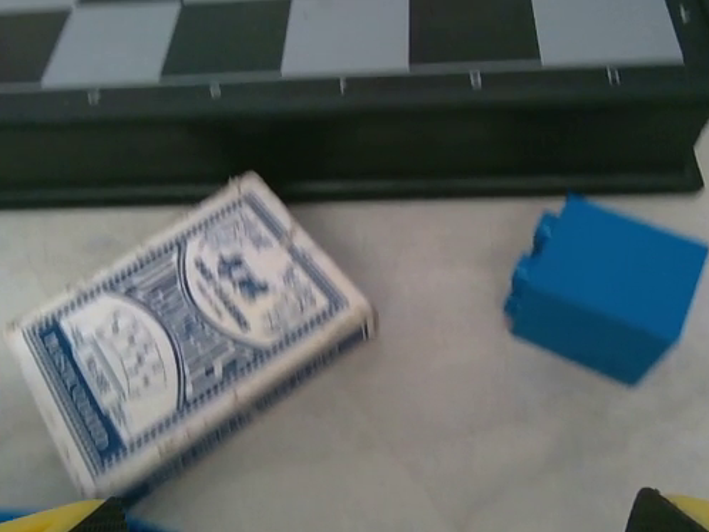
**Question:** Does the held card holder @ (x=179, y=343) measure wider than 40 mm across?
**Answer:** no held card holder visible

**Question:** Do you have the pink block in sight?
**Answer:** no

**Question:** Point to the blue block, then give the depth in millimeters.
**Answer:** (x=605, y=288), 141 mm

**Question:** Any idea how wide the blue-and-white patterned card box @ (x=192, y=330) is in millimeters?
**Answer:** 88

